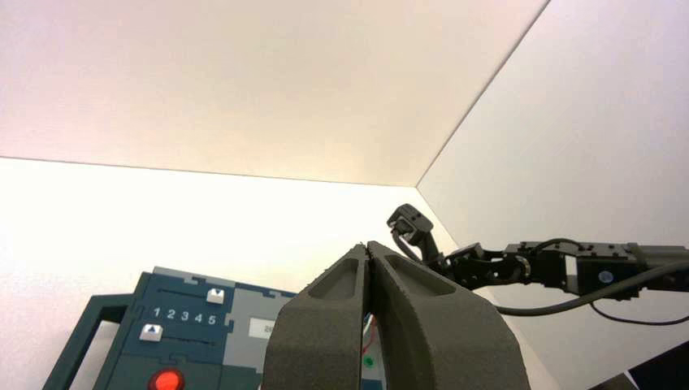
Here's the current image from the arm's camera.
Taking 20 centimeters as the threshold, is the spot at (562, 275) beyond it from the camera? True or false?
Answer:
true
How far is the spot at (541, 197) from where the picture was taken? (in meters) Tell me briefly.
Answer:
The spot at (541, 197) sits 0.682 meters from the camera.
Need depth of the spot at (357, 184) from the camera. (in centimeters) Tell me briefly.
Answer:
In this image, the depth of the spot at (357, 184) is roughly 87.1 centimeters.
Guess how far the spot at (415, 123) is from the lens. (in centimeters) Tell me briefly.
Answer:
Along the camera's viewing axis, the spot at (415, 123) is 79.3 centimeters out.
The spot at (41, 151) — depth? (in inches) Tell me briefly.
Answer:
The camera is separated from the spot at (41, 151) by 20.8 inches.
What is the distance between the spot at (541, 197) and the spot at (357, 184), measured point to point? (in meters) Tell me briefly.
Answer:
From the spot at (541, 197) to the spot at (357, 184) it is 0.399 meters.
